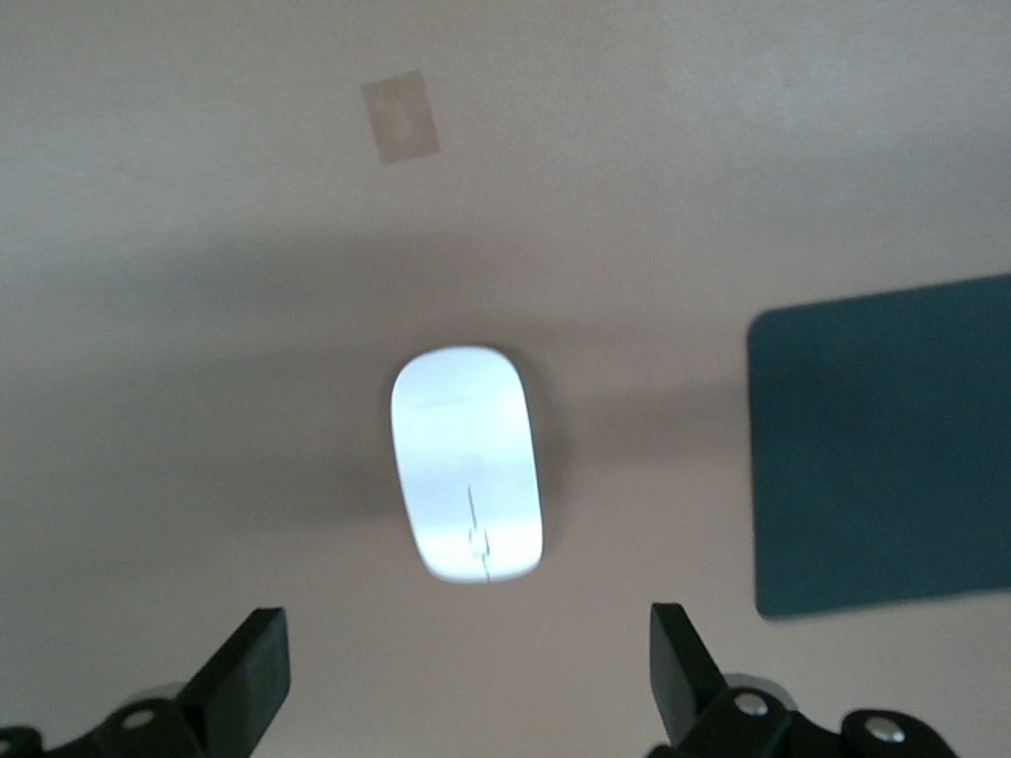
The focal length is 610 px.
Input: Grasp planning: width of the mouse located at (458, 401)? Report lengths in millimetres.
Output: 59 millimetres.
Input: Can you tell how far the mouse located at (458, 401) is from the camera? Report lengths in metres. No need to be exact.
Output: 0.26 metres.
